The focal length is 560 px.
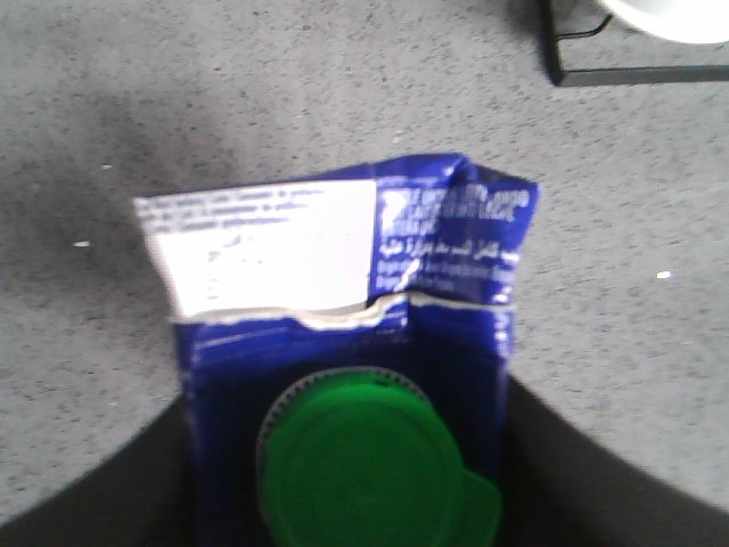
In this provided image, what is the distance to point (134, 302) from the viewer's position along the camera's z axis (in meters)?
0.284

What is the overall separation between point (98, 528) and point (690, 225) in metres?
0.323

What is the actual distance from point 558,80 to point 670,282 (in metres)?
0.127

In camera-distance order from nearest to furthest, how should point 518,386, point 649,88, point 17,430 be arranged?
1. point 518,386
2. point 17,430
3. point 649,88

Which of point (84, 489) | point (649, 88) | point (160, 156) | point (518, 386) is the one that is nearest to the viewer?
point (84, 489)

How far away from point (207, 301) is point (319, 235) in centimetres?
2.0

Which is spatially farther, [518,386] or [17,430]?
[17,430]

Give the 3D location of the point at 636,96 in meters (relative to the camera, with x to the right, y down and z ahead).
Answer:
(0.157, -0.088, 0.326)

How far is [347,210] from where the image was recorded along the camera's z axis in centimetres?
9.1

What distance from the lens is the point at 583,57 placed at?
1.064 feet

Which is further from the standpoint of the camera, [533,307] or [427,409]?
[533,307]

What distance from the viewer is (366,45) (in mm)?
328

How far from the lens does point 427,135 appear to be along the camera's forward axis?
315 millimetres

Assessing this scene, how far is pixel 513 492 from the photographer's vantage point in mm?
83

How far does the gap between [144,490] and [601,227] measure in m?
0.284

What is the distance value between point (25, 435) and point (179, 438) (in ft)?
0.755

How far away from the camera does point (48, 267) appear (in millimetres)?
286

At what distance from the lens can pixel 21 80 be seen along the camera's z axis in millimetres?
312

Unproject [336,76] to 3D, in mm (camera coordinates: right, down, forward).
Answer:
(-16, -99, 322)

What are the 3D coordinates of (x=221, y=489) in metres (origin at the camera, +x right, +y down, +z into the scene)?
(-0.023, 0.038, 0.089)

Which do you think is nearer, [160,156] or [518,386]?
[518,386]

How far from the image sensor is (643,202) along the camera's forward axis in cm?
31.0

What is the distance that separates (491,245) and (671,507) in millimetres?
41
